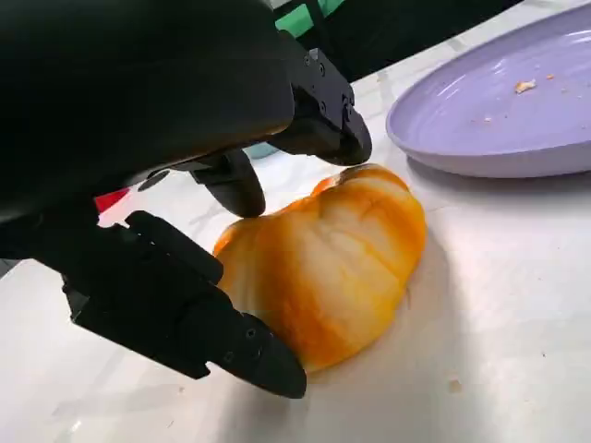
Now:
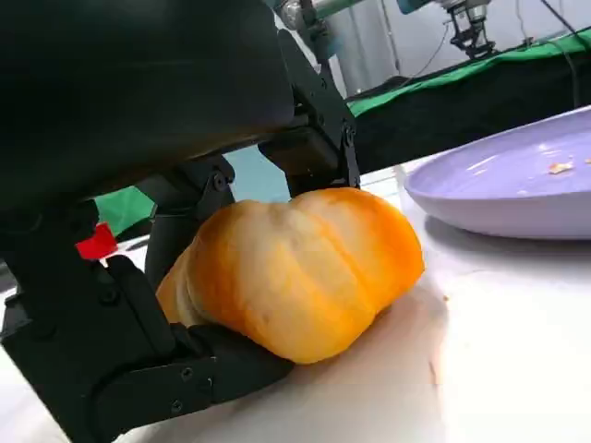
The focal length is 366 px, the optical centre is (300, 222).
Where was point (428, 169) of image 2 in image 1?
[404, 101]
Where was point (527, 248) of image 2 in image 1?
[482, 186]
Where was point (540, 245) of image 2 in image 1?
[492, 183]
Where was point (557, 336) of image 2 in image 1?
[487, 271]
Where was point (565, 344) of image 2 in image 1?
[490, 277]
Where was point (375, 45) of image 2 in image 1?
out of view
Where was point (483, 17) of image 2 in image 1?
out of view
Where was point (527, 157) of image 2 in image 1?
[497, 72]
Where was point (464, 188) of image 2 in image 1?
[439, 115]
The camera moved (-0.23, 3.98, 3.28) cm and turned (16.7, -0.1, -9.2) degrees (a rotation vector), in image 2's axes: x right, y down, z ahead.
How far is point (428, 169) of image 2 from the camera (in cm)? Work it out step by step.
Match in image 1: (404, 101)
Lens distortion: small
Corrected for the turn = (404, 101) rotated by (-16.7, 0.1, 9.2) degrees = (409, 228)
Parallax in y = 228 − 169 = 59 px
Pixels from centre = 228 − 222 = 6 px
Depth = (focal length × move down − pixels from centre × move ahead) / parallax = (366 × 3.98 − 6 × 3.28) / 59 = (1456.68 − 19.68) / 59 = 1437 / 59 = 24.4 cm
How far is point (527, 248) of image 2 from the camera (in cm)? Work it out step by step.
Match in image 1: (482, 186)
Lens distortion: small
Corrected for the turn = (482, 186) rotated by (-16.7, 0.1, 9.2) degrees = (482, 324)
Parallax in y = 324 − 248 = 76 px
Pixels from centre = 324 − 222 = 102 px
Depth = (focal length × move down − pixels from centre × move ahead) / parallax = (366 × 3.98 − 102 × 3.28) / 76 = (1456.68 − 334.56) / 76 = 1122.12 / 76 = 14.8 cm
